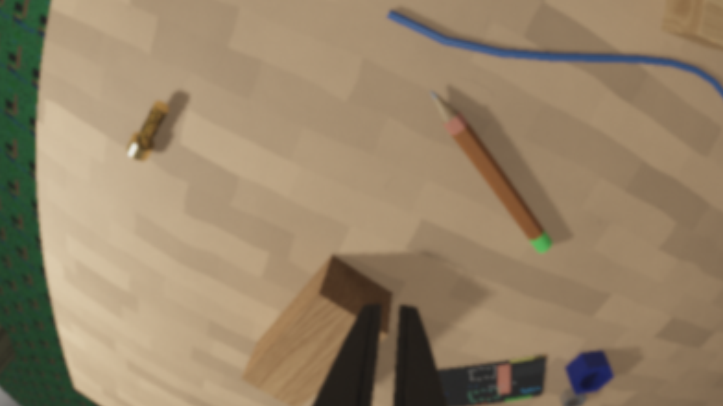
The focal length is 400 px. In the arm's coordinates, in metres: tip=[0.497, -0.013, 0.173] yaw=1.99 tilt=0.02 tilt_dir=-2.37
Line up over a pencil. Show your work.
Pencil: pixel (493, 174)
Spot straight below the gripper: (406, 162)
Gap right in the picture ≈ 0.043 m
Gap up in the picture ≈ -0.002 m
Picture right, in the arm's axes = (cos(yaw), sin(yaw)) = (cos(1.99), sin(1.99)) = (-0.407, 0.913)
Picture up, in the arm's axes = (-sin(yaw), cos(yaw)) = (-0.913, -0.407)
Move = gap right * picture right + gap up * picture up = 0.043 * (-0.407, 0.913) + (-0.002) * (-0.913, -0.407) = (-0.016, 0.040) m
Target = tip + move = (0.497, -0.013) + (-0.016, 0.040) = (0.481, 0.027) m
Length of the move = sqrt((-0.016)^2 + 0.040^2) = 0.043 m
Lined up before moving (within 0.02 m)? 0.043 >= 0.02, so no
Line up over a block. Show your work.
Block: pixel (312, 333)
Spot straight below the gripper: (406, 162)
Gap right in the picture ≈ -0.048 m
Gap up in the picture ≈ -0.088 m
Picture right, in the arm's axes = (cos(yaw), sin(yaw)) = (cos(1.99), sin(1.99)) = (-0.407, 0.913)
Picture up, in the arm's axes = (-sin(yaw), cos(yaw)) = (-0.913, -0.407)
Move = gap right * picture right + gap up * picture up = -0.048 * (-0.407, 0.913) + (-0.088) * (-0.913, -0.407) = (0.100, -0.008) m
Target = tip + move = (0.497, -0.013) + (0.100, -0.008) = (0.597, -0.021) m
Length of the move = sqrt(0.100^2 + (-0.008)^2) = 0.100 m
Lined up before moving (within 0.02 m)? 0.100 >= 0.02, so no
